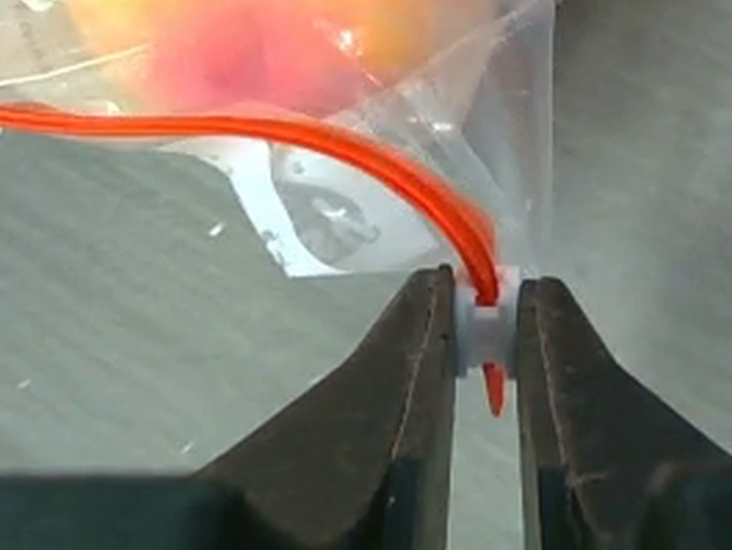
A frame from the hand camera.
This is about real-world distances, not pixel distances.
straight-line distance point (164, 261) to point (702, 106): 15.4 centimeters
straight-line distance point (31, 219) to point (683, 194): 18.8 centimeters
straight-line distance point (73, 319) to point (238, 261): 5.6 centimeters
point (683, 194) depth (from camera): 25.6 centimeters
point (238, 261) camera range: 30.4 centimeters
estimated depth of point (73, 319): 32.6 centimeters
